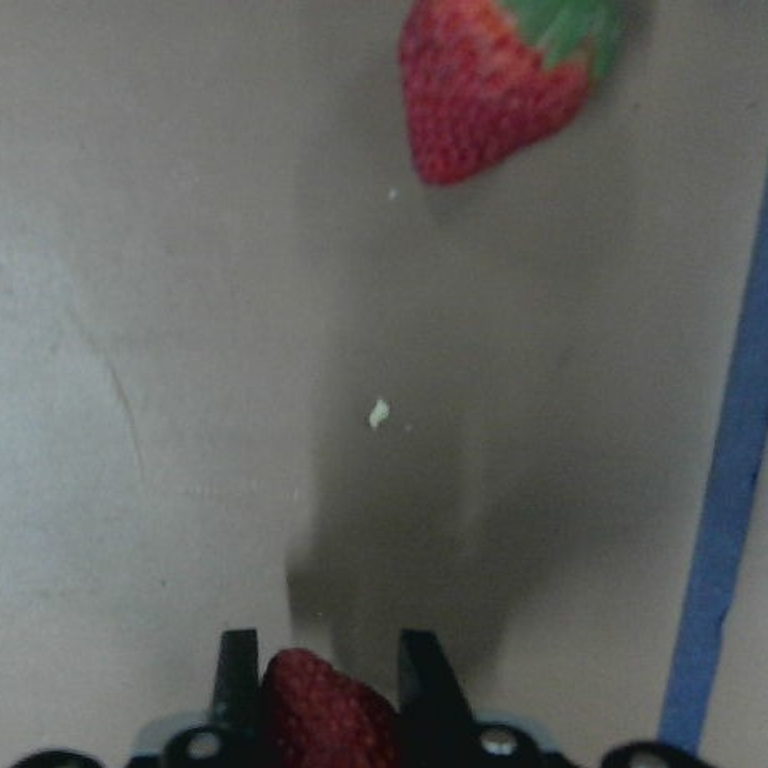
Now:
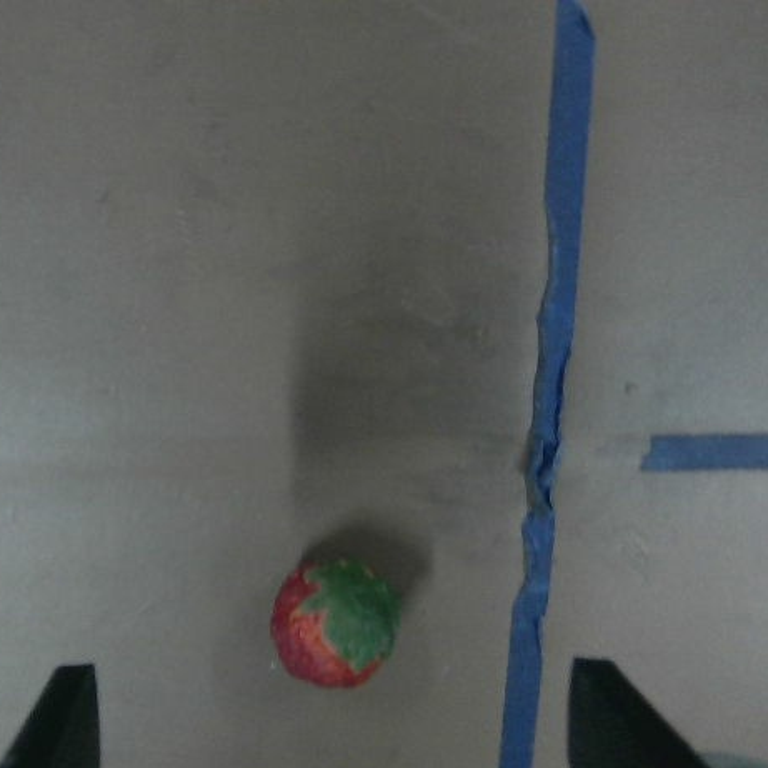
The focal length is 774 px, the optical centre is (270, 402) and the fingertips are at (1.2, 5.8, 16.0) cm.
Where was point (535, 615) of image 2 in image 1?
out of view
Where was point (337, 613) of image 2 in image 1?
out of view
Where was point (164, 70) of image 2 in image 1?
out of view
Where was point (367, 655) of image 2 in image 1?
[568, 36]
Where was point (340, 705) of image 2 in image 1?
[488, 266]
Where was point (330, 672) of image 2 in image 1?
[502, 70]
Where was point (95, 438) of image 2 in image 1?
out of view
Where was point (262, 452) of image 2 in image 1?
out of view
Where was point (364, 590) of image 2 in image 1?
out of view
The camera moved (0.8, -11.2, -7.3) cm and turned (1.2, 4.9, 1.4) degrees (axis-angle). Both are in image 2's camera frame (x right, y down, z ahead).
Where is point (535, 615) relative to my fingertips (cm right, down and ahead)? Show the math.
Same point in image 1: out of view, so can't triangulate
Depth by eye ~ 21.9 cm
Right of the camera = (x - centre x) * depth / focal length = (535 - 270) * 21.9 / 774 = 7.5 cm
Down from the camera = (y - centre y) * depth / focal length = (615 - 402) * 21.9 / 774 = 6.0 cm
From the fingertips = (right, down, depth) - fingertips = (7.5, 6.0, 21.9) - (1.2, 5.8, 16.0) = (6.3, 0.2, 5.9) cm
Between the fingers? no
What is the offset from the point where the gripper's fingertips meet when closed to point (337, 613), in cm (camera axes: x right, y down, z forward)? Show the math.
Same point in image 1: out of view, so can't triangulate
Depth by eye ~ 18.7 cm
Right of the camera = (x - centre x) * depth / focal length = (337 - 270) * 18.7 / 774 = 1.6 cm
Down from the camera = (y - centre y) * depth / focal length = (613 - 402) * 18.7 / 774 = 5.1 cm
From the fingertips = (right, down, depth) - fingertips = (1.6, 5.1, 18.7) - (1.2, 5.8, 16.0) = (0.4, -0.7, 2.7) cm
Between the fingers? no
